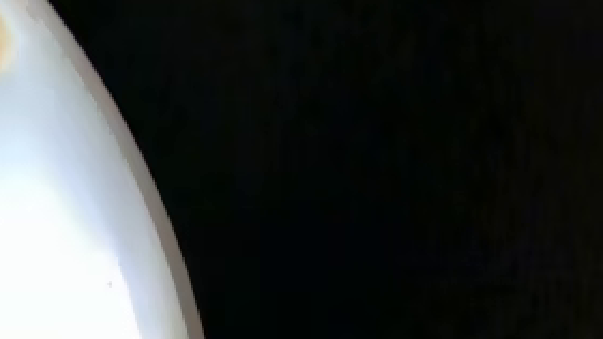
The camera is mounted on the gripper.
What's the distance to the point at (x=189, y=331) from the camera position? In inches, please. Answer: Around 3.4 in
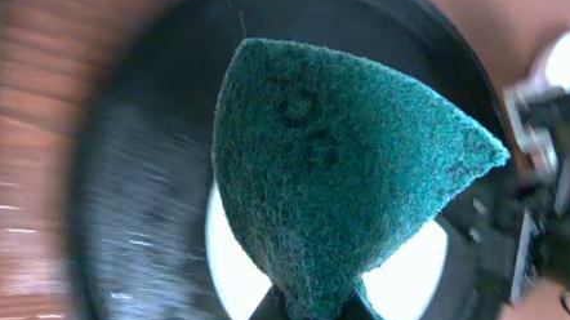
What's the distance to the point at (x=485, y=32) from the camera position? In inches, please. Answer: Around 15.3 in
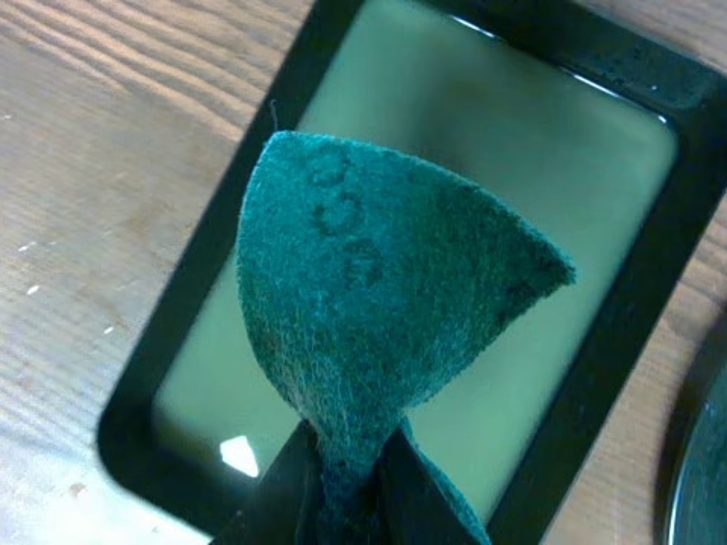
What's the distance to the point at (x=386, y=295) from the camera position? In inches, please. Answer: Around 3.3 in
